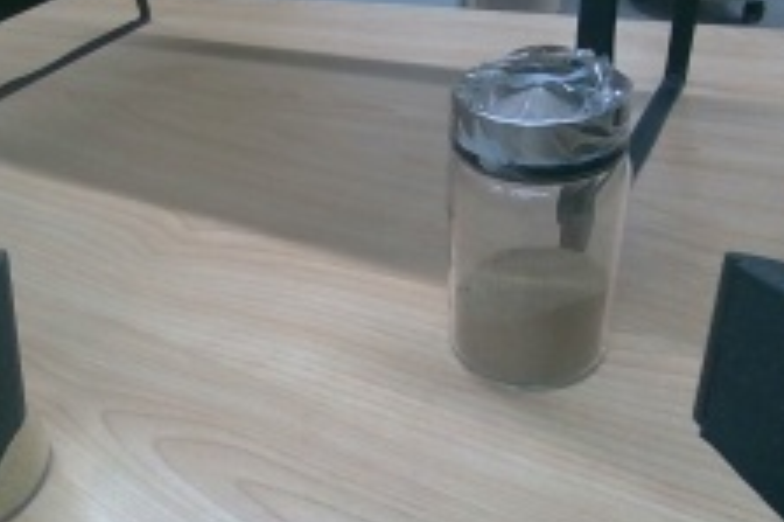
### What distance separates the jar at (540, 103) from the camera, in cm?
around 25.6 centimetres

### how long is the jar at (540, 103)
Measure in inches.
around 5.2 inches

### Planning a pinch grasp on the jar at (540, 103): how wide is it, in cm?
around 6.0 centimetres

